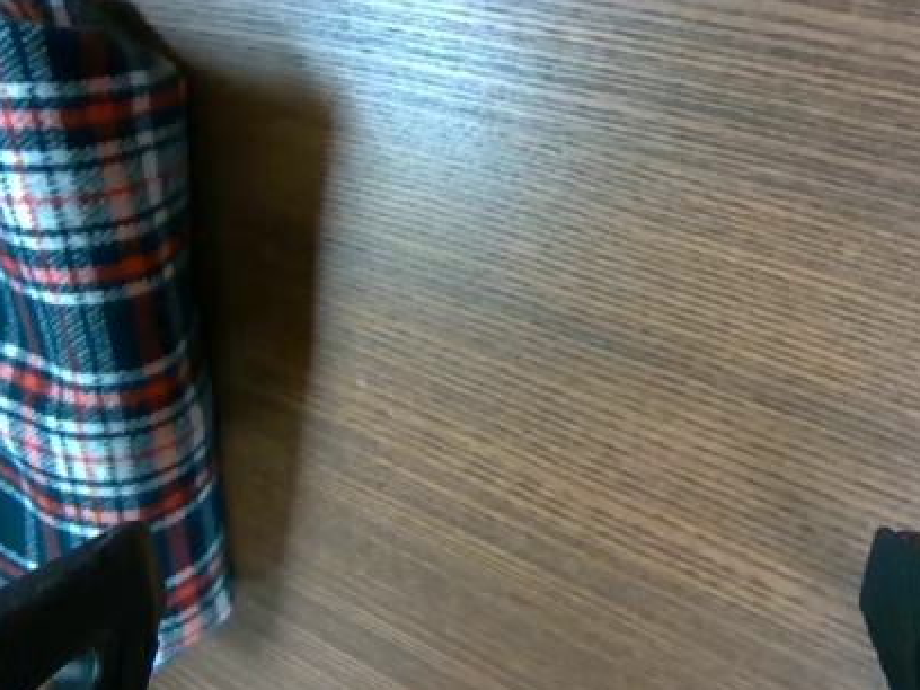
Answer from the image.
the plaid cloth at pixel 12,388 lateral side: left
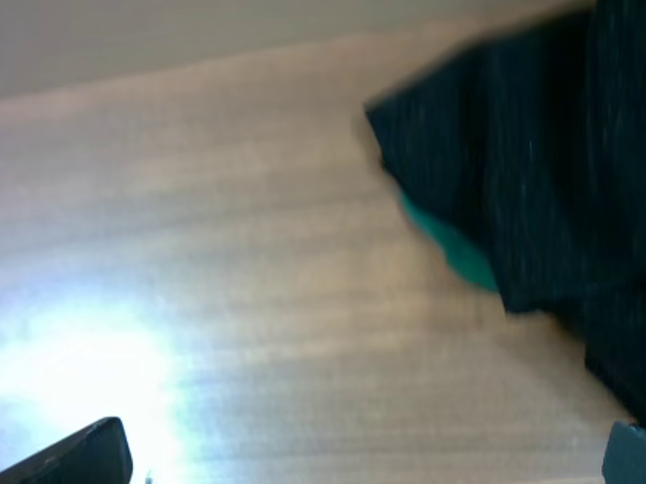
the green fabric at pixel 466,258 lateral side: right
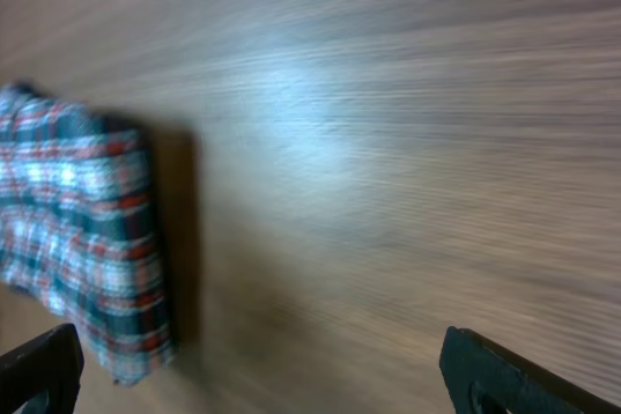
the plaid cloth at pixel 64,242 lateral side: left
